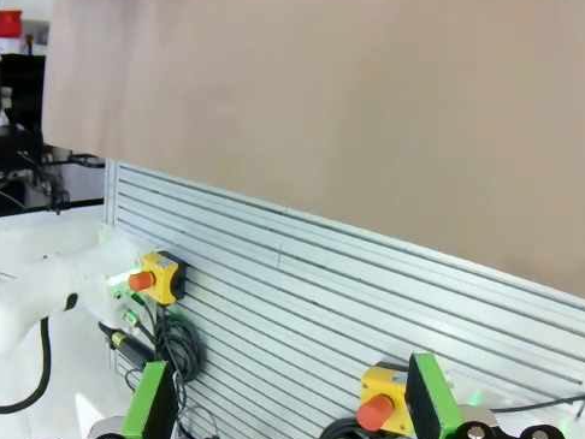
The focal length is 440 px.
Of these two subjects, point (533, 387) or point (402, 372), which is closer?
point (533, 387)

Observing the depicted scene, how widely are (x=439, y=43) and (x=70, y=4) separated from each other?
75.5 cm

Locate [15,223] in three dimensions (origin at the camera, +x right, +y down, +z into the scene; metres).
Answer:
(-0.729, 0.002, 0.993)

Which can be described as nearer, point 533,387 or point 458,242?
point 458,242

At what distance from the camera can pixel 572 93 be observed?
0.984 feet

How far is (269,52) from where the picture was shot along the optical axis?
18.70 inches

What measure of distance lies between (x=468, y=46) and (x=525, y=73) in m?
0.057

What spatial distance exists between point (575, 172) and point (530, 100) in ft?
0.234

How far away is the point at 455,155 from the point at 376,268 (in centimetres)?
24.9

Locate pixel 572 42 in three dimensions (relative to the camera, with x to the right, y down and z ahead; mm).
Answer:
(232, -150, 291)

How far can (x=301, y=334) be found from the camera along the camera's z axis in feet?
2.225

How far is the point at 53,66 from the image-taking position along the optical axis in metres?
0.805

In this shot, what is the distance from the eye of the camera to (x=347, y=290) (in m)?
0.616

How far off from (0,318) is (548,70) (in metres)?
0.819

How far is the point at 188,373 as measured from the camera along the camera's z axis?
82.2cm

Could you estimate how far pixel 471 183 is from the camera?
1.200ft

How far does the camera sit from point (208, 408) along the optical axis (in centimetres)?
84.7

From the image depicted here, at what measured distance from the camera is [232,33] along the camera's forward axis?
50.2 centimetres

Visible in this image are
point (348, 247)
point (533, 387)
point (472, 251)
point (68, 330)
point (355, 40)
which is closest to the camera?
point (472, 251)

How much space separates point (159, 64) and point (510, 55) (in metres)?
0.469

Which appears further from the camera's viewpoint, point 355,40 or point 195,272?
point 195,272

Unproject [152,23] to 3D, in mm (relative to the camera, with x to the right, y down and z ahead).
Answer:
(-208, -297, 590)

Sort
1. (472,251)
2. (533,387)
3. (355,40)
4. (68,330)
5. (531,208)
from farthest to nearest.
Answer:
1. (68,330)
2. (533,387)
3. (355,40)
4. (472,251)
5. (531,208)
